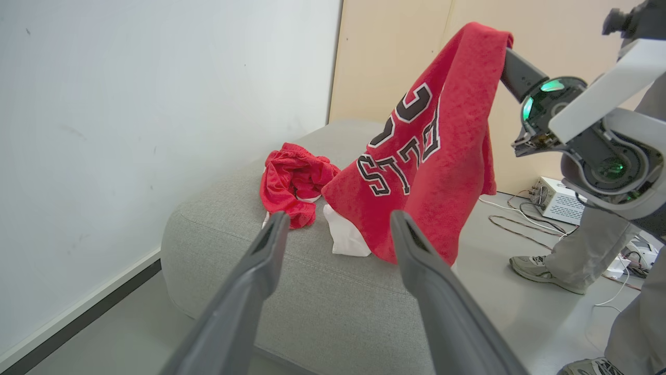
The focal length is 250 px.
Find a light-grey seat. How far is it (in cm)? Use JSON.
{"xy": [341, 326], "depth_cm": 39.0}
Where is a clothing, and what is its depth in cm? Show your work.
Location: (299, 172)
Edge pixels: (264, 170), (318, 197)
Size in the image = √((318 - 264)² + (197 - 170)²) = 60 px
Physical size ≈ 11.1 cm
Distance from the camera = focal length × physical size / size in the image = 250 × 11.1 / 60 = 46.2 cm
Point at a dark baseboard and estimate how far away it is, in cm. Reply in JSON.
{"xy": [132, 283], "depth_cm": 65.8}
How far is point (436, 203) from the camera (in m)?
0.229
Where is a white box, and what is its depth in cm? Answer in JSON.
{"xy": [560, 207], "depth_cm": 132.4}
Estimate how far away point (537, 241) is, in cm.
114.7
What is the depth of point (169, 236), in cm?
47.3
